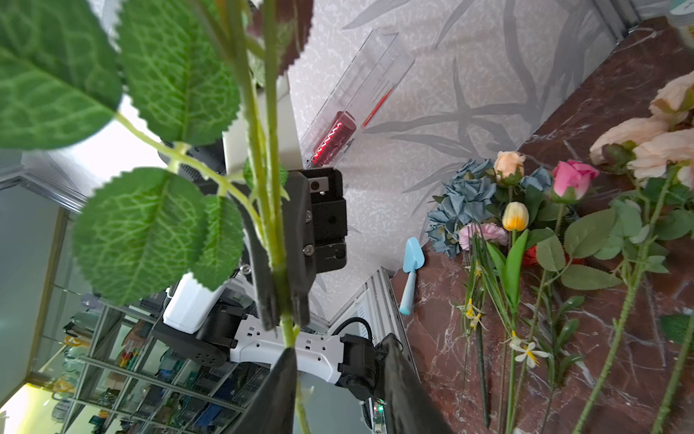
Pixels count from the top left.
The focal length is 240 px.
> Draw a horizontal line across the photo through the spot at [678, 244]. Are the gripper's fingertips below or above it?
below
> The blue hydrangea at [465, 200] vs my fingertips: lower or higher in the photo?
higher
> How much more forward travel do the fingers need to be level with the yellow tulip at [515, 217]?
28.3 cm
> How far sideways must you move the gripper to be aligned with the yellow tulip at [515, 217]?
right by 27.5 cm
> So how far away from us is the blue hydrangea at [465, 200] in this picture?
41.6 cm
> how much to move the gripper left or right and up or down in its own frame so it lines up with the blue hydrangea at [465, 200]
right by 21.3 cm, then down by 7.1 cm
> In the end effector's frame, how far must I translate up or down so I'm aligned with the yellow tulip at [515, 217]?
down by 8.1 cm
